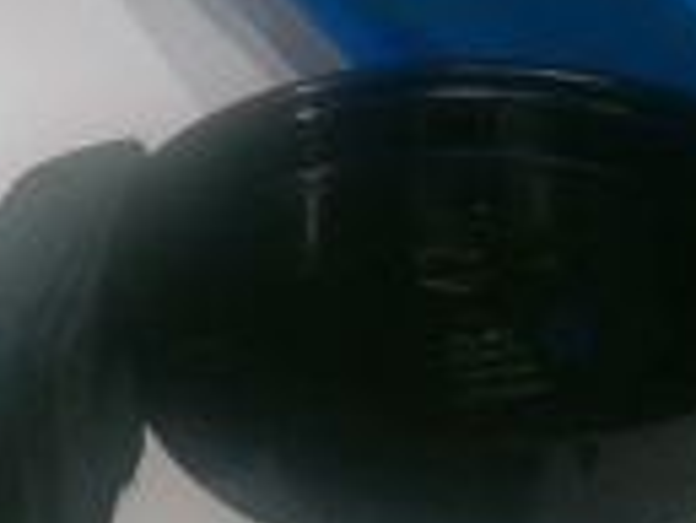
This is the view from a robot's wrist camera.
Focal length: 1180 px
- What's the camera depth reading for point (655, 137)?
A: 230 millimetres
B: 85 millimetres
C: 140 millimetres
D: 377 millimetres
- B
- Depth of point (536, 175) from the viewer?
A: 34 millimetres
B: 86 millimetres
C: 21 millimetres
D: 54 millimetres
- B
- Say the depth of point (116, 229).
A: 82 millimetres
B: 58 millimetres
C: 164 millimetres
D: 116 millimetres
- A
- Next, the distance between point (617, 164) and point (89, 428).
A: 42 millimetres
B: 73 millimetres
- A
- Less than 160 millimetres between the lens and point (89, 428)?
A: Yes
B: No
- A
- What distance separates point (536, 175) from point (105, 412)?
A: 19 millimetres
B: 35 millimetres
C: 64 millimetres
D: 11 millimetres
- B
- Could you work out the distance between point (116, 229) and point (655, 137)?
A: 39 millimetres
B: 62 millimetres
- A
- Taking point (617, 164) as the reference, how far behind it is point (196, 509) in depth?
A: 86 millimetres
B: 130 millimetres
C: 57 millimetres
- A
